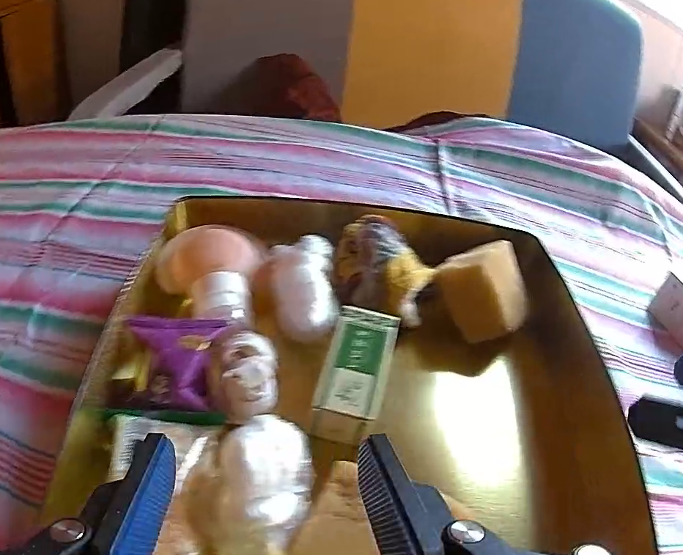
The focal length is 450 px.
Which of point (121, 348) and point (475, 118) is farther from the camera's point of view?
point (475, 118)

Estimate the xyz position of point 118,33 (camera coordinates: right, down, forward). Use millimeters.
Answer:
(-612, -742, 1066)

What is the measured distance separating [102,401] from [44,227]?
0.236 meters

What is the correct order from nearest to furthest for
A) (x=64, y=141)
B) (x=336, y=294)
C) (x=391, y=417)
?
(x=391, y=417)
(x=336, y=294)
(x=64, y=141)

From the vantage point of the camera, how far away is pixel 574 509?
213 millimetres

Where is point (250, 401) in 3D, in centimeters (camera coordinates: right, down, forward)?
(-4.3, 6.0, 21.1)

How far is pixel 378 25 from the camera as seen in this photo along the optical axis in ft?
2.876

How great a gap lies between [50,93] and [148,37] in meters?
0.398

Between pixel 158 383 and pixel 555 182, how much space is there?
0.513 m

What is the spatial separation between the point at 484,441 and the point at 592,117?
1.016 m

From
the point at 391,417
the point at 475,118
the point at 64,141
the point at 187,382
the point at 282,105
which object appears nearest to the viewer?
the point at 187,382

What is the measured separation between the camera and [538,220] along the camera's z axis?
0.466 metres

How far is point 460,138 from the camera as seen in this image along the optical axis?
0.566 meters

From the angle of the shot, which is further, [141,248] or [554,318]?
[141,248]

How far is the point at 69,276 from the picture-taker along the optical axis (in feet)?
0.971

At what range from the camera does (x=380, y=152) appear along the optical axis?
507 mm

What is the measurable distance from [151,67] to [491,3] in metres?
0.746

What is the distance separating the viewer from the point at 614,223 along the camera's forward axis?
507mm

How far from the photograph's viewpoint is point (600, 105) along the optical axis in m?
0.930

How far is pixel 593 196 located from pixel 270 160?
1.330 feet

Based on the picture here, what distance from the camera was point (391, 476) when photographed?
95 millimetres

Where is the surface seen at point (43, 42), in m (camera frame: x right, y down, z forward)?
(-0.807, -0.711, 0.957)

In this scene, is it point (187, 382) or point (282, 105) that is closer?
point (187, 382)
